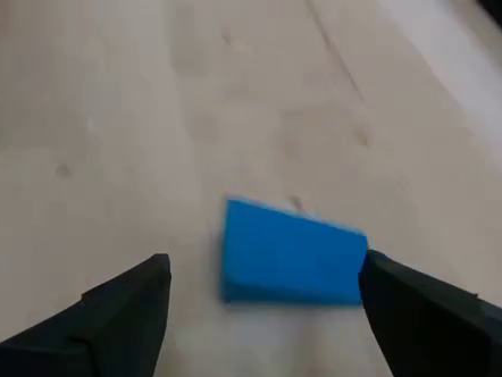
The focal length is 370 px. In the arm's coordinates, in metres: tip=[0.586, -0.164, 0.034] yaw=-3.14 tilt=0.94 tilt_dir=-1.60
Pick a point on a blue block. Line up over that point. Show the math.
Blue block: pixel (291, 254)
Spot straight below the gripper: (265, 281)
Offset right in the picture ≈ 0.009 m
Offset up in the picture ≈ 0.011 m
Picture right, in the arm's axes = (cos(yaw), sin(yaw)) = (cos(-3.14), sin(-3.14)) = (-1.000, -0.002)
Picture up, in the arm's axes = (-sin(yaw), cos(yaw)) = (0.002, -1.000)
Move = offset right × picture right + offset up × picture up = 0.009 × (-1.000, -0.002) + 0.011 × (0.002, -1.000) = (-0.009, -0.011) m
Goal = tip + move = (0.586, -0.164) + (-0.009, -0.011) = (0.577, -0.175) m
Length of the move = √((-0.009)² + (-0.011)²) = 0.014 m
Already lined up (within 0.02 m)? 0.014 < 0.02, so yes
